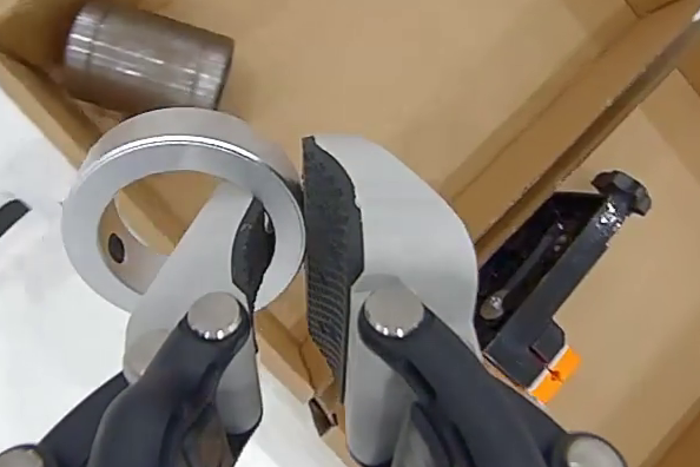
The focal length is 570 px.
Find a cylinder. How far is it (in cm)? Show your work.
Pixel: (131, 61)
Edge pixels: (66, 41), (222, 89)
Size in the image = sqrt((222 - 66)^2 + (89 - 41)^2) = 163 px
Real size ≈ 7.1 cm
Distance from the camera = focal length * real size / size in the image = 570 * 7.1 / 163 = 24.8 cm
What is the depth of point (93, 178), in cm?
10.6
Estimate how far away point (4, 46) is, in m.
0.25
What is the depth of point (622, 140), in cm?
35.0
